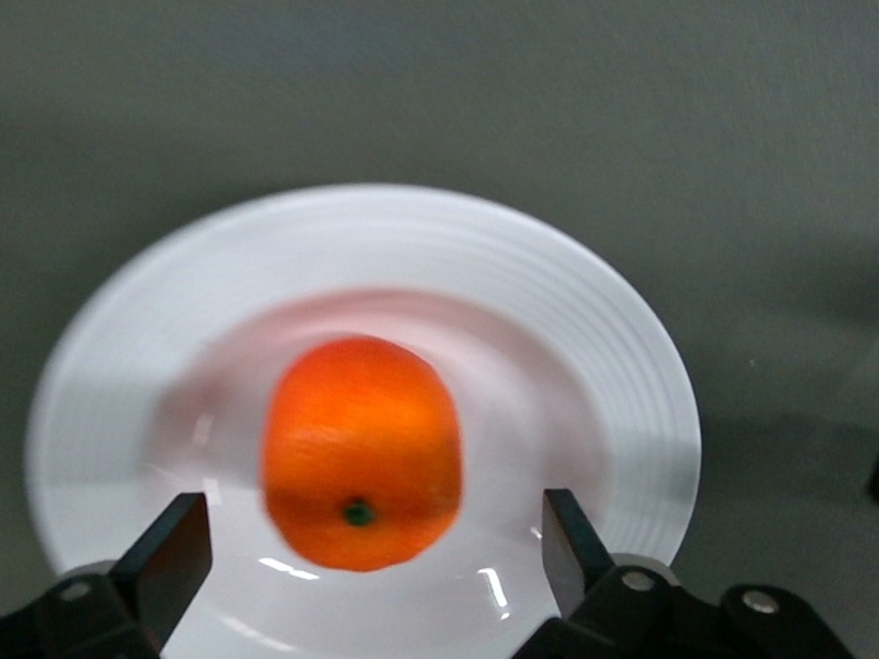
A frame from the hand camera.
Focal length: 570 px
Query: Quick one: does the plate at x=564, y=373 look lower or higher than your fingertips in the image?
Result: higher
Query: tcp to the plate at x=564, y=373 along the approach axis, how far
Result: 2.6 centimetres
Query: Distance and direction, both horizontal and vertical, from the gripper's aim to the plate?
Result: 6.0 centimetres to the right, then 4.0 centimetres up
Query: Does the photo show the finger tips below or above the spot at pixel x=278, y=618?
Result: above
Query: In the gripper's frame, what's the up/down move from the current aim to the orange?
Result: 3.0 centimetres up
